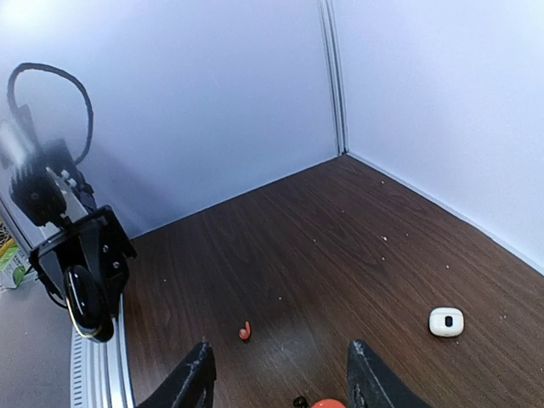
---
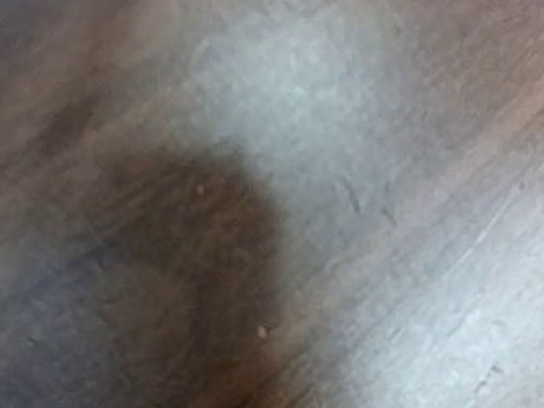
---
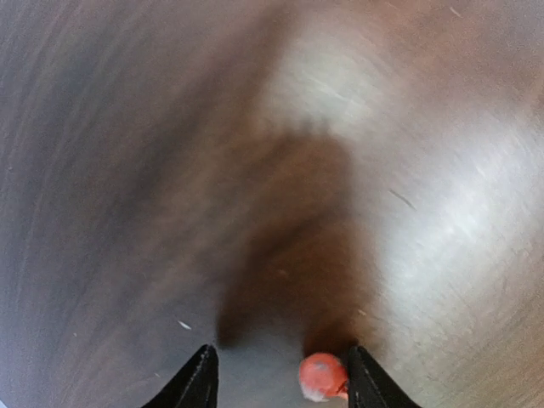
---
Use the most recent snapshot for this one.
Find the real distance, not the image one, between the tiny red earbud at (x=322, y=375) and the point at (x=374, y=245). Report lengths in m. Best guess: 0.049 m.
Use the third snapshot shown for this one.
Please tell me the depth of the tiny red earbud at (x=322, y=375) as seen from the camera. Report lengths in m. It's 0.088 m away.
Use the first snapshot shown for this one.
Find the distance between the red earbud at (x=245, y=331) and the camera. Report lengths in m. Somewhere near 0.417 m.
